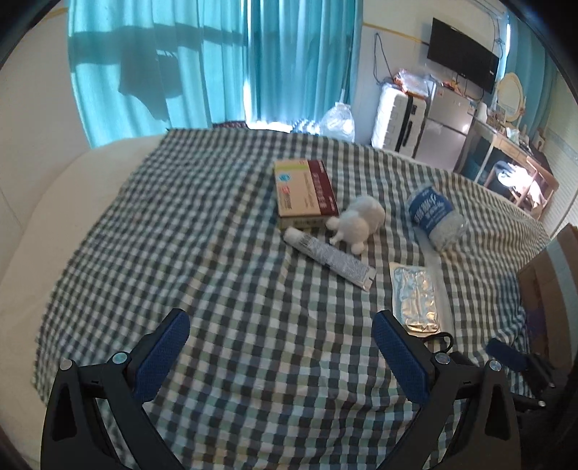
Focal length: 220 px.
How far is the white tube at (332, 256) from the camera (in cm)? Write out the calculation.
True span ≈ 11.7 cm
Endpoints: (286, 229), (372, 281)
Span in the image = √((372 - 286)² + (281 - 229)²) = 100 px
Distance from the camera = focal length · true span / span in the image = 220 · 11.7 / 100 = 25.7 cm
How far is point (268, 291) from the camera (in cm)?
22.5
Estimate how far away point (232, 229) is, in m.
0.273
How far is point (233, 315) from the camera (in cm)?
20.8
